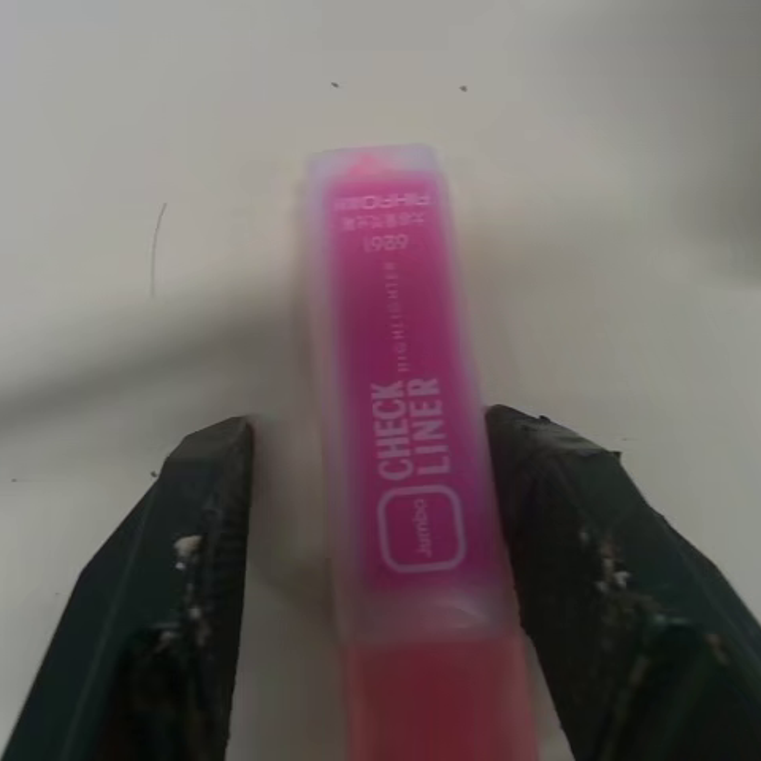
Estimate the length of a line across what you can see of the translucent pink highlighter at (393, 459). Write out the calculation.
Actual size ≈ 2.2 cm
Edge pixels: (328, 467), (487, 450)
Apparent size = √((487 - 328)² + (467 - 450)²) = 160 px
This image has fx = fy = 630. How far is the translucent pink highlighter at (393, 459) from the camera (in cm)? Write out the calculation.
Distance = focal length · actual size / apparent size = 630 · 2.2 / 160 = 8.7 cm
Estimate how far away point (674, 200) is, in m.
0.113
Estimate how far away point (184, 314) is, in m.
0.110
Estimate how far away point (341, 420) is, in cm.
9.0
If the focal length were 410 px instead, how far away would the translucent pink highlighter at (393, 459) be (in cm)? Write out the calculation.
Distance = focal length · actual size / apparent size = 410 · 2.2 / 160 = 5.6 cm
